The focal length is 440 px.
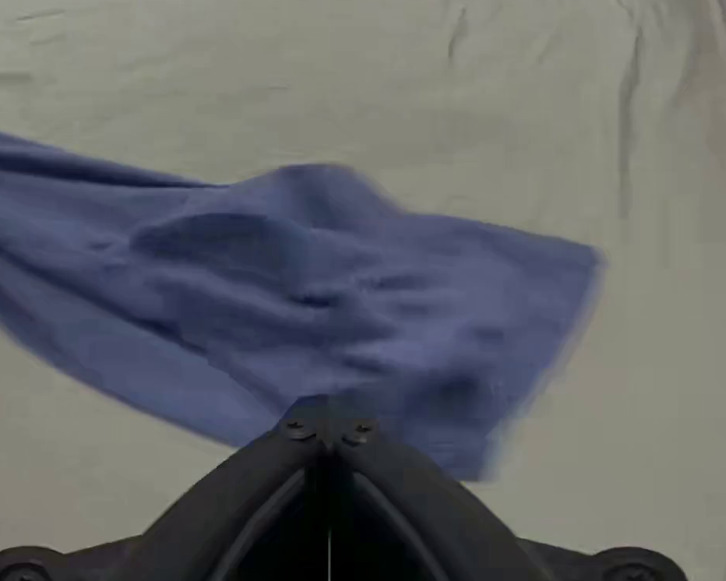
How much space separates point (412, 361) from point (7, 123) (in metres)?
0.490

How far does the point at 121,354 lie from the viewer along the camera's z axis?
24.6 cm

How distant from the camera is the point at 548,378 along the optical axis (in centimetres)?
24.2

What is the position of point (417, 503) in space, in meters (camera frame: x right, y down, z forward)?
(0.011, 0.041, 0.079)

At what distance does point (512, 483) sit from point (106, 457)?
0.733 feet

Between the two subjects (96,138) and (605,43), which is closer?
(96,138)

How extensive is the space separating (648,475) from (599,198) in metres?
0.198

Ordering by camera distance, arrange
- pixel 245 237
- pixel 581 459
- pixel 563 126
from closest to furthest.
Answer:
1. pixel 581 459
2. pixel 245 237
3. pixel 563 126

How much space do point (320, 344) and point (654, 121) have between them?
36.7cm

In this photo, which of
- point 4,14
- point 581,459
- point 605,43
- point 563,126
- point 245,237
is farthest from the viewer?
point 4,14

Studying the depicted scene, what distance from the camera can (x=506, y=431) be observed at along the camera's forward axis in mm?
230

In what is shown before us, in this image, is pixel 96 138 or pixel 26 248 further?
pixel 96 138

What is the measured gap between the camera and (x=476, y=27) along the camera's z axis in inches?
16.30

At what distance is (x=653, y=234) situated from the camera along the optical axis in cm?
28.7

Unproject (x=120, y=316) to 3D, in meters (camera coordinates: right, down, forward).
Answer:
(-0.154, 0.021, 0.257)

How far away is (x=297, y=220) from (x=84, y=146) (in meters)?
0.235

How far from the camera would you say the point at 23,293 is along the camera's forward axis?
0.853 feet

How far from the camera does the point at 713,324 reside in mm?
252

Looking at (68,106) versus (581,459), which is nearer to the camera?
(581,459)

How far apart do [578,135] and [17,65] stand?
2.246 ft

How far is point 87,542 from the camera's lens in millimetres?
194

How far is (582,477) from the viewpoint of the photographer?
21.5 centimetres

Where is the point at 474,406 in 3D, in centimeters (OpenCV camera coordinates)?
(6.1, 6.4, 23.5)
